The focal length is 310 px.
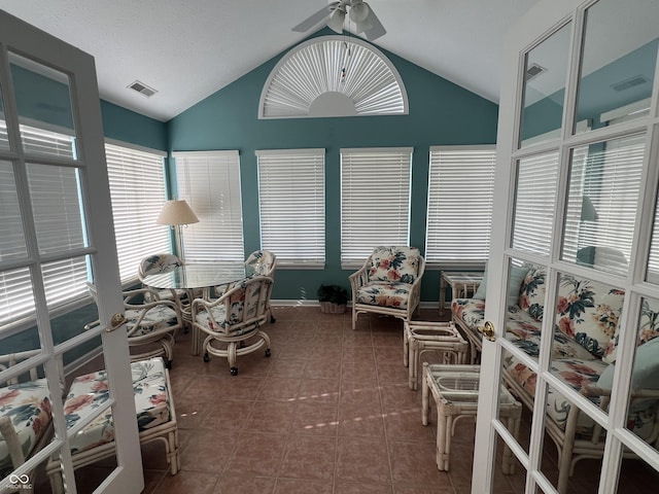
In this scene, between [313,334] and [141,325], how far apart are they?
1682 mm

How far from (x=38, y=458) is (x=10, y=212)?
834mm

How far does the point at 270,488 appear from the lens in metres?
1.66

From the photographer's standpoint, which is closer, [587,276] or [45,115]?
[587,276]

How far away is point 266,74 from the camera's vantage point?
13.2 ft

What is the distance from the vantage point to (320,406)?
2309 mm

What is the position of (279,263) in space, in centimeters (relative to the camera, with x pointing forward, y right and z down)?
(438, -70, 24)

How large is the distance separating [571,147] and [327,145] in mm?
3488

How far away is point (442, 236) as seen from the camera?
13.9 ft

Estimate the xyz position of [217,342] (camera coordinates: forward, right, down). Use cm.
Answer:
(334, -119, 101)

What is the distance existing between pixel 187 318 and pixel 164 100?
257 cm

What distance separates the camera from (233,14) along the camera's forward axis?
9.17 ft

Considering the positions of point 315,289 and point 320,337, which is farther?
point 315,289

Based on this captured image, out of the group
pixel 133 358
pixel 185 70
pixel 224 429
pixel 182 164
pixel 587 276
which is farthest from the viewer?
pixel 182 164

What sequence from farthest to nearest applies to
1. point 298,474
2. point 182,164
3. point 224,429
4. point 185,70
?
point 182,164
point 185,70
point 224,429
point 298,474

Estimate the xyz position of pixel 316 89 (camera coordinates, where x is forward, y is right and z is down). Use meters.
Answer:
(4.03, -0.16, -2.02)

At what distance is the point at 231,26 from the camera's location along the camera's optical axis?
294cm

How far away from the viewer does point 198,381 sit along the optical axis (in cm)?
264

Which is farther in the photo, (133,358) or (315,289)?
(315,289)

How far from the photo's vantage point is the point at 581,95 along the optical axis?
84 centimetres

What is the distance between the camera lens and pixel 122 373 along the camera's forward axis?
1.40 metres

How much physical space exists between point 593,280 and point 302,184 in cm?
368

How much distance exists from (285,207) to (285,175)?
425 mm
